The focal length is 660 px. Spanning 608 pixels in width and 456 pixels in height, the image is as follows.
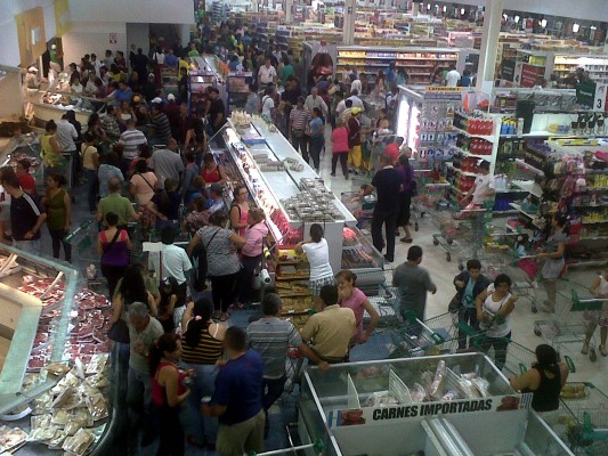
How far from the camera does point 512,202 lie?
1176 centimetres

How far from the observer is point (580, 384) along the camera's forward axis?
629 cm

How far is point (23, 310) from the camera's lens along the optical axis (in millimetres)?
6603

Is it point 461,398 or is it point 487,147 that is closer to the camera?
point 461,398

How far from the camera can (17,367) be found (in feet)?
18.5

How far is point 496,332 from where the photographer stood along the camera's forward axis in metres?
6.65

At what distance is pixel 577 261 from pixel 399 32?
2015cm

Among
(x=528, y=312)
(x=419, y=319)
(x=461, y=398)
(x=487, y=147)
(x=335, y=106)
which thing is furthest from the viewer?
(x=335, y=106)

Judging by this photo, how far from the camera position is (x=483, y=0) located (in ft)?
109

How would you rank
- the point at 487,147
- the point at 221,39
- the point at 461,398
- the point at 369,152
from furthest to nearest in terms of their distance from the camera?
the point at 221,39, the point at 369,152, the point at 487,147, the point at 461,398

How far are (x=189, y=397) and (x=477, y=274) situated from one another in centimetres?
330

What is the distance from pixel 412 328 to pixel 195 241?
2.71 metres

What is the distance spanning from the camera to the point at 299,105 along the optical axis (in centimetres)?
1412

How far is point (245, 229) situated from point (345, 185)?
5.81 m

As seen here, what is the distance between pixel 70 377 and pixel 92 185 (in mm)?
5820

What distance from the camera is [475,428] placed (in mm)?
5236

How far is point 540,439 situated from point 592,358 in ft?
10.8

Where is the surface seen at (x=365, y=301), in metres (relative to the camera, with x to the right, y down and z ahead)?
(0.59, 0.70, 6.31)

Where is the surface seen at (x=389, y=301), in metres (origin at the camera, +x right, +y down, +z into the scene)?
(1.02, 0.88, 7.90)

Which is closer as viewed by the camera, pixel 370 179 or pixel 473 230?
pixel 473 230

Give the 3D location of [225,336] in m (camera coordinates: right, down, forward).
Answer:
(-0.55, 0.77, 4.67)

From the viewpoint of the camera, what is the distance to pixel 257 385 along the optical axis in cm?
482

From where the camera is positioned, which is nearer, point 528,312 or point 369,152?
point 528,312
